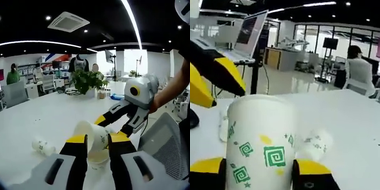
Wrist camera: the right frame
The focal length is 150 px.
Give the depth of the upright paper cup near 260,154 relative to the camera.
=> 0.09 meters
which is nearer, the spot at pixel 329,23 or the spot at pixel 201,111
=> the spot at pixel 201,111
Give me the range from the camera to the spot at pixel 305,43.
=> 5.06 meters
Using depth, how far is the spot at pixel 329,23 from the upright paper cup near 260,154?
=> 6.07 meters
The spot at pixel 277,25 nearer to the lens than the spot at pixel 333,156?
=> no
How far back from the lens is the spot at pixel 275,178?
=> 0.09 meters
The spot at pixel 275,178 from the spot at pixel 277,25, distance?
=> 6.04 meters
